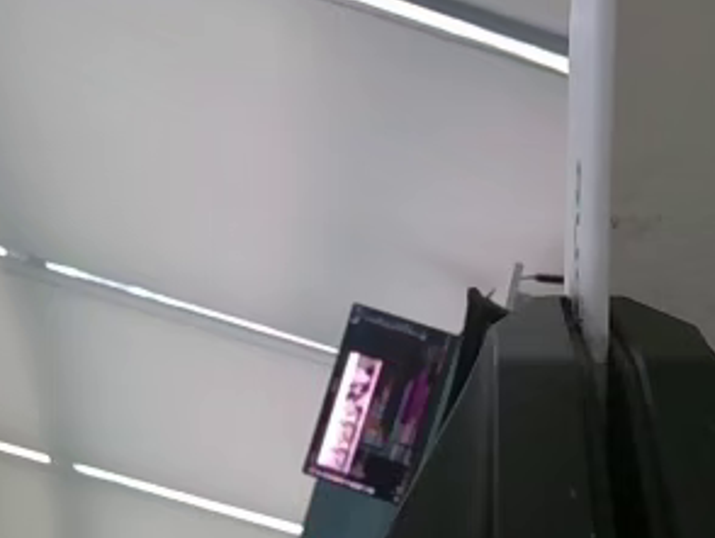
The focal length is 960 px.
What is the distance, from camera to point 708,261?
0.356 ft

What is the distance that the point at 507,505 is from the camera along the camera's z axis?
0.214 feet

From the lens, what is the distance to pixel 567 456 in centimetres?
6.9

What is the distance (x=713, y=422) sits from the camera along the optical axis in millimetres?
70

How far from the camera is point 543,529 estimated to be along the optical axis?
0.209 feet

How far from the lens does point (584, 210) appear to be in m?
0.09

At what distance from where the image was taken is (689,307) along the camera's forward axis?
0.363ft

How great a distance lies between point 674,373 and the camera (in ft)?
0.24
